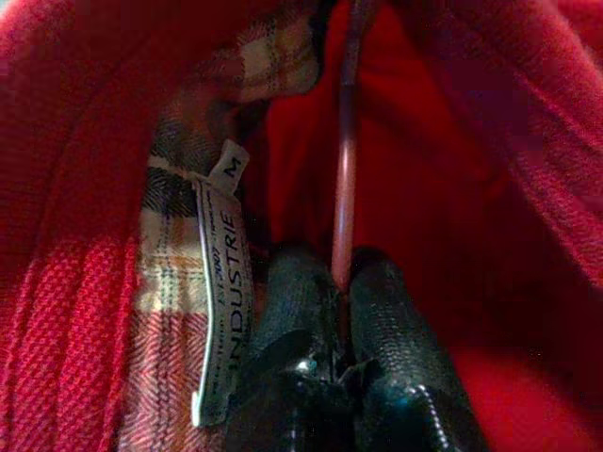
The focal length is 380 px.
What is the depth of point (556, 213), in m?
0.068
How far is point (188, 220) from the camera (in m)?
0.083
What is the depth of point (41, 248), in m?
0.061
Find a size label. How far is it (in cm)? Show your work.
Location: (224, 249)
Opposite edges: (220, 421), (226, 179)
Span in the image = √((226 - 220)² + (421 - 179)²) = 242 px
Actual span ≈ 5.5 cm
Depth = focal length × actual span / span in the image = 380 × 5.5 / 242 = 8.6 cm
